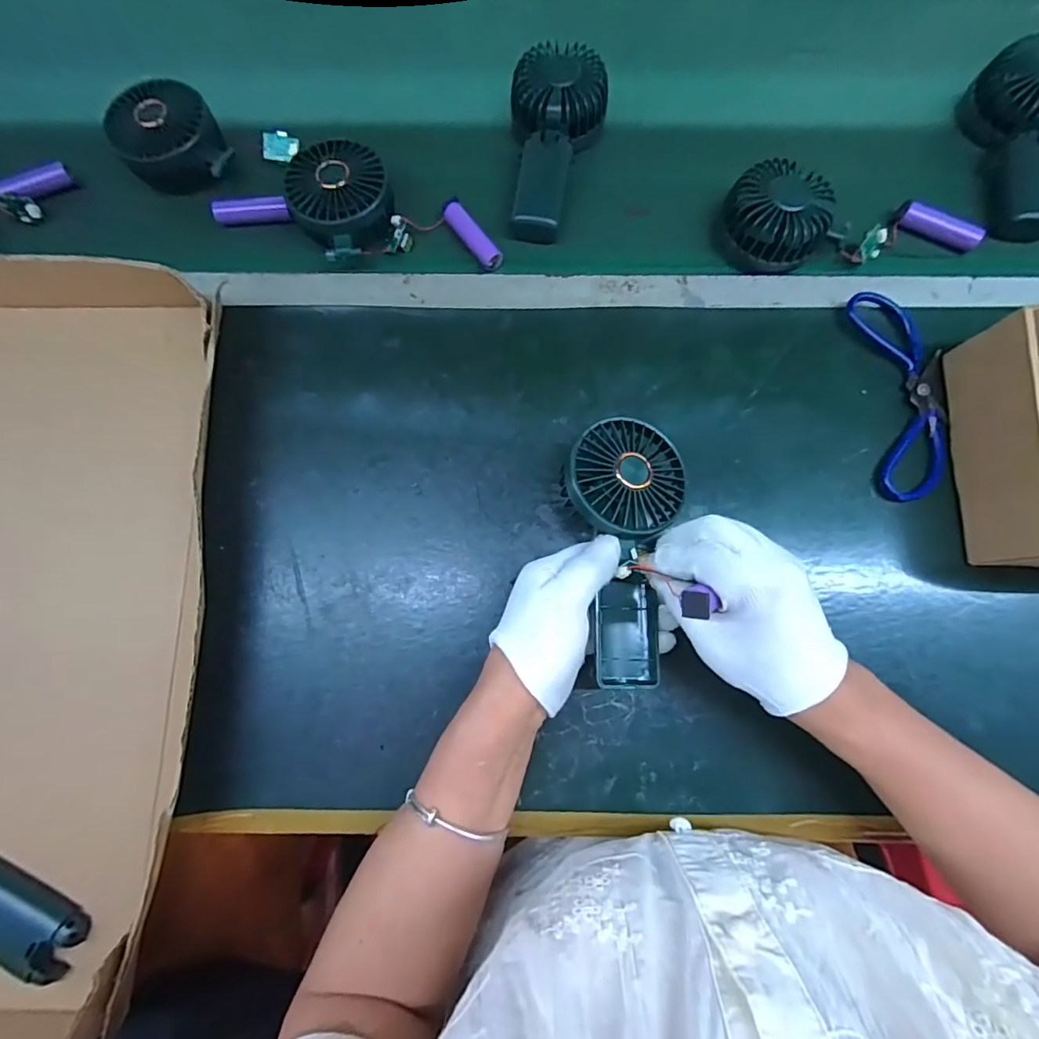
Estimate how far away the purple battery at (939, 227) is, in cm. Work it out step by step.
Opposite edges: (897, 211), (980, 244)
Real size parallel to the image plane ≈ 7.8 cm
Size in the image = √((980 - 897)² + (244 - 211)²) = 89 px
Focal length ≈ 500 px
Depth = focal length · real size / size in the image = 500 · 7.8 / 89 = 43.8 cm
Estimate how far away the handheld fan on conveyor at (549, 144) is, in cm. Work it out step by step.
Opposite edges: (554, 41), (552, 243)
Real size parallel to the image plane ≈ 17.9 cm
Size in the image = √((554 - 552)² + (243 - 41)²) = 202 px
Depth = focal length · real size / size in the image = 500 · 17.9 / 202 = 44.3 cm
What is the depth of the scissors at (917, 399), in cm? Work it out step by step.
Opposite edges: (879, 294), (915, 501)
Real size parallel to the image plane ≈ 16.8 cm
Size in the image = √((915 - 879)² + (501 - 294)²) = 210 px
Depth = focal length · real size / size in the image = 500 · 16.8 / 210 = 40.0 cm
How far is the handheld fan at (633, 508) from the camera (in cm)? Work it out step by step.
Opposite edges: (623, 417), (623, 688)
Real size parallel to the image plane ≈ 18.7 cm
Size in the image = 688 - 417 = 271 px
Depth = focal length · real size / size in the image = 500 · 18.7 / 271 = 34.5 cm
